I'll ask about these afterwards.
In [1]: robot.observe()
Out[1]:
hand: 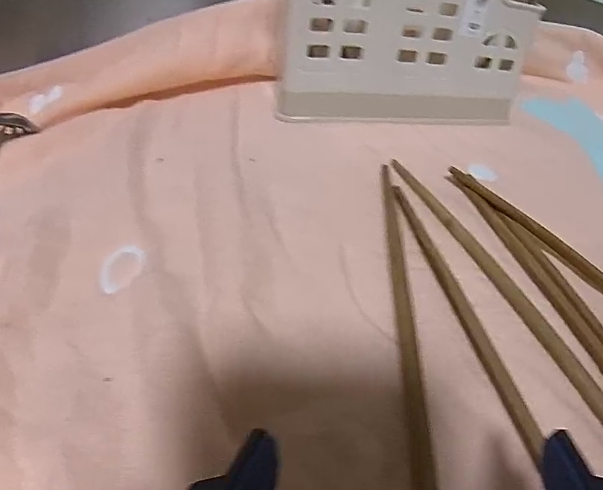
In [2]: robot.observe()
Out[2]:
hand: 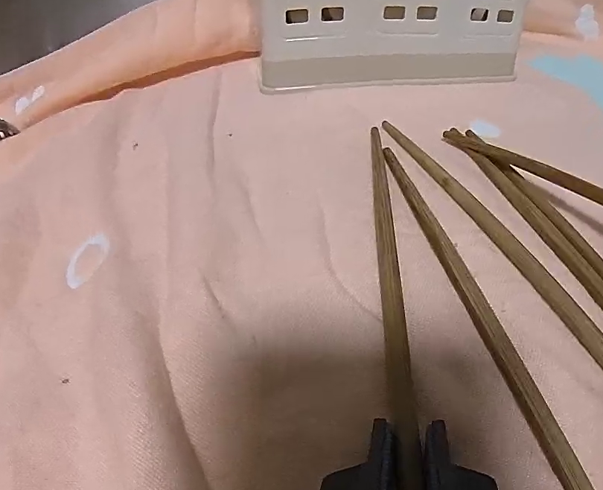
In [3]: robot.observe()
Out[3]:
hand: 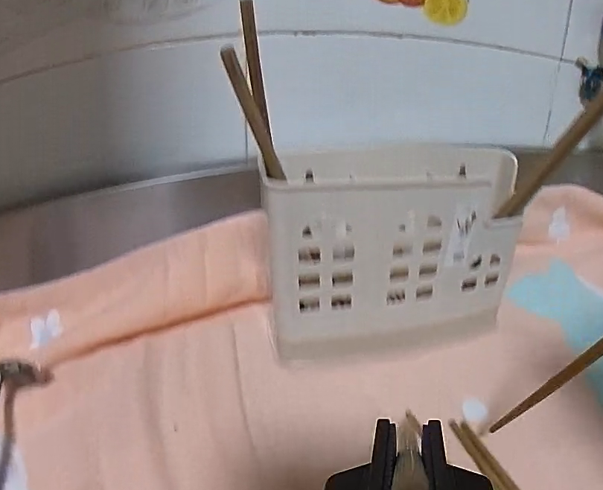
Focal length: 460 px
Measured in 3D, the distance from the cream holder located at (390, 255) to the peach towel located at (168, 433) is 190 millimeters.
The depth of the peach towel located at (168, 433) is 276 millimeters.
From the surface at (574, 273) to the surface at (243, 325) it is 356 millimeters.
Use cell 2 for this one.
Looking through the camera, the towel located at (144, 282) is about 173 millimeters away.
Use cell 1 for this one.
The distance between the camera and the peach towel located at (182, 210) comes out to 238 millimeters.
